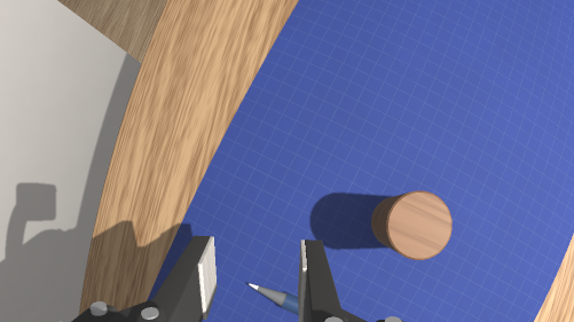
* **lateral and vertical fingertip move to the point at [219, 23] (centimeters; count right and down as positive):** -5, -12
* **gripper tip distance to the cylinder at [413, 225] (centimeters):** 10
* **left or right from the gripper to the point at [156, 194]:** left
* **tool tip to the point at [219, 23] along axis (centimeters):** 21
* **the point at [495, 237] lateral position vs fingertips (centimeters; positive means right):** 18
